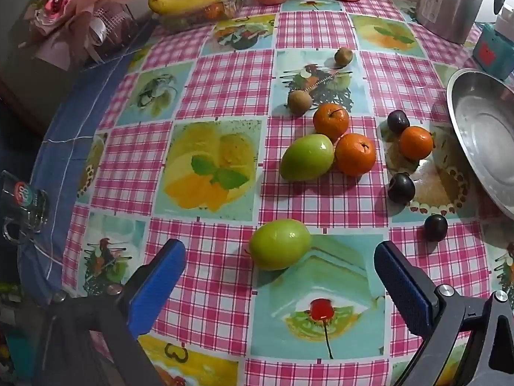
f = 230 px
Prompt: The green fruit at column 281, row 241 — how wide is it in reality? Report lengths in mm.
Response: Roughly 49 millimetres.

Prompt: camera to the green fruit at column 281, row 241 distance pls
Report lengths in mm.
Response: I'd say 166 millimetres.

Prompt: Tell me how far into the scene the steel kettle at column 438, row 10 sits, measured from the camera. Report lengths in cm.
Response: 25.7 centimetres from the camera.

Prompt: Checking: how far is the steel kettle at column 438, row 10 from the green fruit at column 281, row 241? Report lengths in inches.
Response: 18.3 inches or so.

